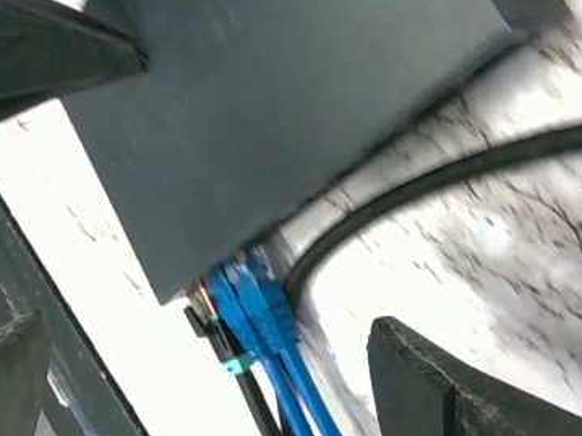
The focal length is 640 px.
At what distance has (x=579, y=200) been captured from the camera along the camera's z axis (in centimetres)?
14.0

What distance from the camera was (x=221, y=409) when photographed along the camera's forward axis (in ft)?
0.884

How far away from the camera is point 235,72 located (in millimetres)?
169

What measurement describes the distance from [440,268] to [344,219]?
0.030 meters

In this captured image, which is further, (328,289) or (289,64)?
(328,289)

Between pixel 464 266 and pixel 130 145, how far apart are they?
0.384ft

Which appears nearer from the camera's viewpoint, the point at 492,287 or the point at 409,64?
the point at 409,64

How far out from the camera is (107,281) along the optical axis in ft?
1.036

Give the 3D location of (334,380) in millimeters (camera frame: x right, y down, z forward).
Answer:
(14, 54, 210)

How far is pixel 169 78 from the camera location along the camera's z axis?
0.190 meters

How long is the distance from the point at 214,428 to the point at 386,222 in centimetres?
14.9

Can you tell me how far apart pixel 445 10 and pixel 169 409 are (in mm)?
243

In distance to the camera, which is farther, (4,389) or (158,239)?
(158,239)

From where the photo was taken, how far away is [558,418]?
0.086 m

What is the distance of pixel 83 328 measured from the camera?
0.366m

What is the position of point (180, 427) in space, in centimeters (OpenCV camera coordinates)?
(-5.4, 10.2, 30.2)

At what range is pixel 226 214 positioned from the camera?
7.46 inches

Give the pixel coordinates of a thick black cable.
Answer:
(521,161)
